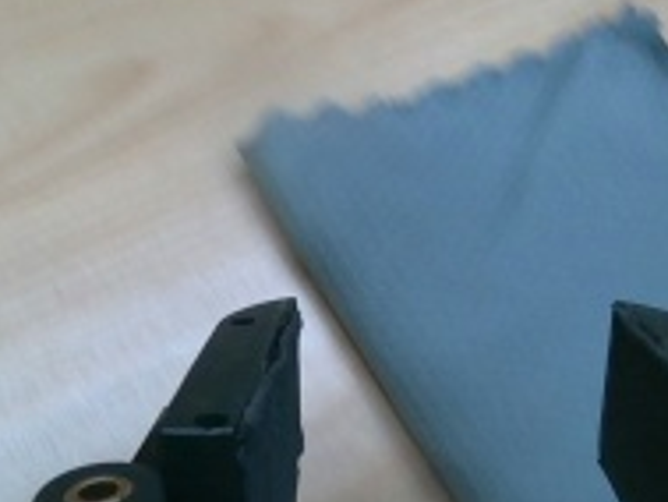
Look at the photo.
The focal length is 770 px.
The estimated depth of the spot at [358, 192] from the camera is 6.9 in.
The distance between the lens and the spot at [12, 196] is 6.5 in.
Relative to the camera, the spot at [203, 86] sits at a depth of 7.3 in.
In the real scene, the spot at [457, 238] and the spot at [203, 86] are separated by 2.7 in, point to point.
The spot at [358, 192] and the spot at [12, 196] sit about 2.9 in from each other.
From the viewpoint of this photo, the spot at [457, 238] is 6.8 in away.
From the viewpoint of this photo, the spot at [330, 157] is 7.1 in away.
From the viewpoint of this photo, the spot at [146, 19] is 7.6 in away.
